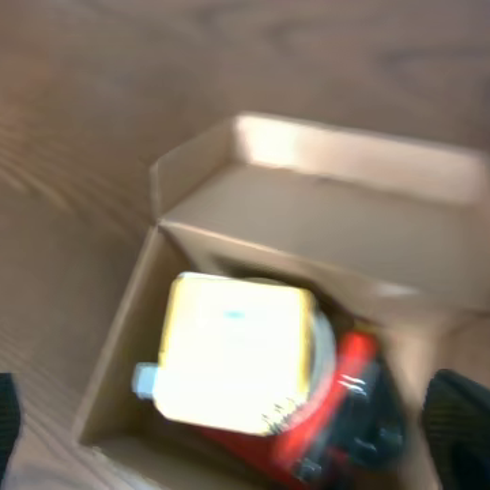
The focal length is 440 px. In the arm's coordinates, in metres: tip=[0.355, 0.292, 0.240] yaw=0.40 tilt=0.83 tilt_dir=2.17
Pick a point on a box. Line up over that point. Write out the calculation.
Box: pixel (369, 217)
Where the gripper would land: (277, 415)
Gap right in the picture ≈ 0.065 m
Gap up in the picture ≈ 0.134 m
Picture right, in the arm's axes = (cos(yaw), sin(yaw)) = (cos(0.40), sin(0.40)) = (0.921, 0.389)
Picture up, in the arm's axes = (-sin(yaw), cos(yaw)) = (-0.389, 0.921)
Move = gap right * picture right + gap up * picture up = 0.065 * (0.921, 0.389) + 0.134 * (-0.389, 0.921) = (0.008, 0.149) m
Target = tip + move = (0.355, 0.292) + (0.008, 0.149) = (0.363, 0.441) m
Distance to move = sqrt(0.008^2 + 0.149^2) = 0.149 m
Lined up already (within 0.02 m)? 0.149 >= 0.02, so no
